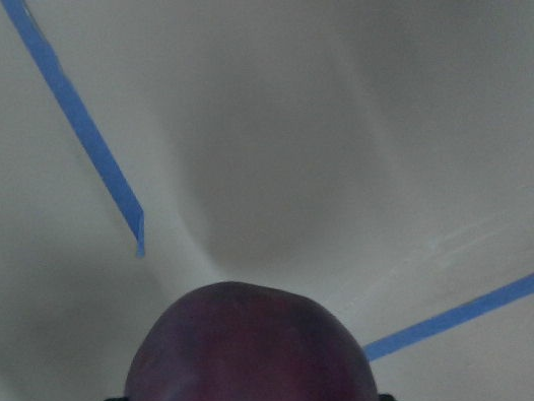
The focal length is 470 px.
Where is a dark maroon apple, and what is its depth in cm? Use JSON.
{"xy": [251, 388], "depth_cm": 13.0}
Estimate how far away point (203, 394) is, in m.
0.131
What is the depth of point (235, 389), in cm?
13.0
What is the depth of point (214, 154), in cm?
21.3
